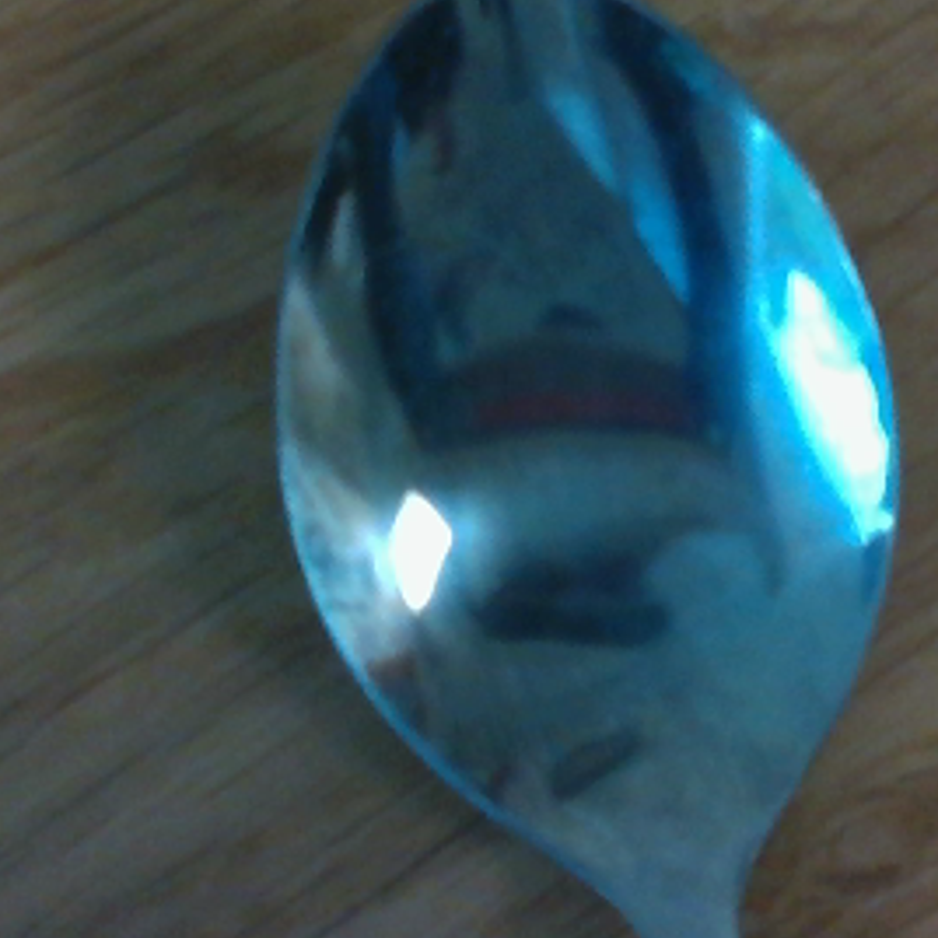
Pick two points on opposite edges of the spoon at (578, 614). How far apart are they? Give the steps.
Actual span ≈ 3.7 cm
Endpoints: (320, 614), (876, 614)
Span in pixels = 876 - 320 = 556 px
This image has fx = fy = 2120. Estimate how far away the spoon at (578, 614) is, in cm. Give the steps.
Distance = focal length · actual span / span in pixels = 2120 · 3.7 / 556 = 14.1 cm
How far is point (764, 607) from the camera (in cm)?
14.0
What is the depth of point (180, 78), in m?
0.164
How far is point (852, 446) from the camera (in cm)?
13.9
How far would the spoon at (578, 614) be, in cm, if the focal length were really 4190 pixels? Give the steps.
Distance = focal length · actual span / span in pixels = 4190 · 3.7 / 556 = 27.9 cm
